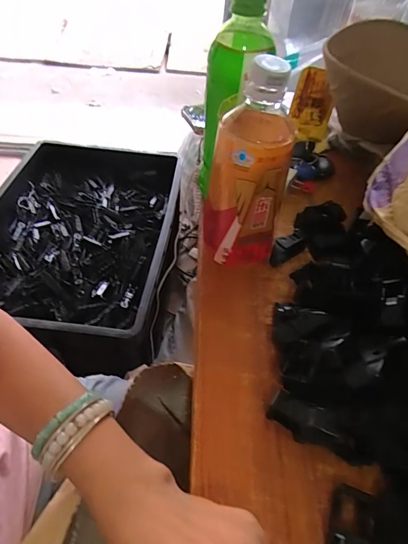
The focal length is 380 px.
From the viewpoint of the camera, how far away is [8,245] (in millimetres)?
850

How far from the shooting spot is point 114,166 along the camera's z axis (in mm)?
1053

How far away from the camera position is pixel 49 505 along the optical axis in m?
0.298

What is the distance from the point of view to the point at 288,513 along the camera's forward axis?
25.3 centimetres

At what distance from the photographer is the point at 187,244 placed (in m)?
1.232

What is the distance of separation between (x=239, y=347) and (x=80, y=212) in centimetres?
72.1

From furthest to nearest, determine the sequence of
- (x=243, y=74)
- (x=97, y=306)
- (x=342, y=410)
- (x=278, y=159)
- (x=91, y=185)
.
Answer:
(x=91, y=185) → (x=97, y=306) → (x=243, y=74) → (x=278, y=159) → (x=342, y=410)

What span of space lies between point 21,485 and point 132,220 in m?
0.674

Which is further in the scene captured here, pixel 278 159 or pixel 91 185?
pixel 91 185

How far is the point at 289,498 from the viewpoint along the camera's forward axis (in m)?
0.260

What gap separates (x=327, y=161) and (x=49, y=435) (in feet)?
1.521

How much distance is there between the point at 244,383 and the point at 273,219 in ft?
0.486

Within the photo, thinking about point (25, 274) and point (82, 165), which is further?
point (82, 165)

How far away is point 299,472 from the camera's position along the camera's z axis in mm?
271

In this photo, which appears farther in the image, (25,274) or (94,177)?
(94,177)

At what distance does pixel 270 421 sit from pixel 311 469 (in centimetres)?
4.2

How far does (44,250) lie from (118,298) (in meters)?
0.212

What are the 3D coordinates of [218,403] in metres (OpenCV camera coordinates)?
(0.012, 0.104, 0.302)

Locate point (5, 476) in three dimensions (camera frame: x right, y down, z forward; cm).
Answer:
(-17.4, 18.0, 33.7)

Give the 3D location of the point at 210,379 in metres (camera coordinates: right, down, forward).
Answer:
(0.005, 0.089, 0.314)

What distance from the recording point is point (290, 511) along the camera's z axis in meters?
0.255

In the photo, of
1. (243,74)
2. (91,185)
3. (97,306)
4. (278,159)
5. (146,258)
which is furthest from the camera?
(91,185)

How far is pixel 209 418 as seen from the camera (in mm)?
294
